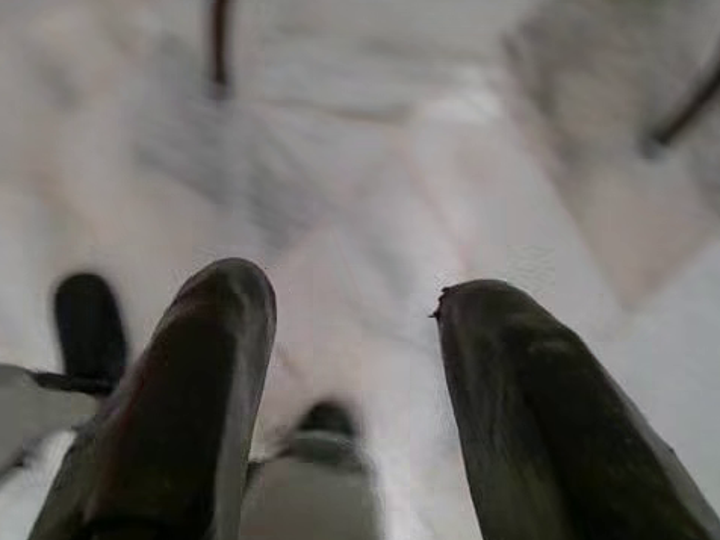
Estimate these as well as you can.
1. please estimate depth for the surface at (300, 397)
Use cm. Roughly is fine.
64 centimetres
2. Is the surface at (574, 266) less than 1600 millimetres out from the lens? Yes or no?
yes
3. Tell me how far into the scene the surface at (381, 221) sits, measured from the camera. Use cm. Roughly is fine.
64 centimetres
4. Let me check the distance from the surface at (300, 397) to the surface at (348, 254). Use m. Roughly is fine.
0.16 metres
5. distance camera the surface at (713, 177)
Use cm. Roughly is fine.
66 centimetres
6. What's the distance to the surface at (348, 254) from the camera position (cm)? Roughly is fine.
64 centimetres
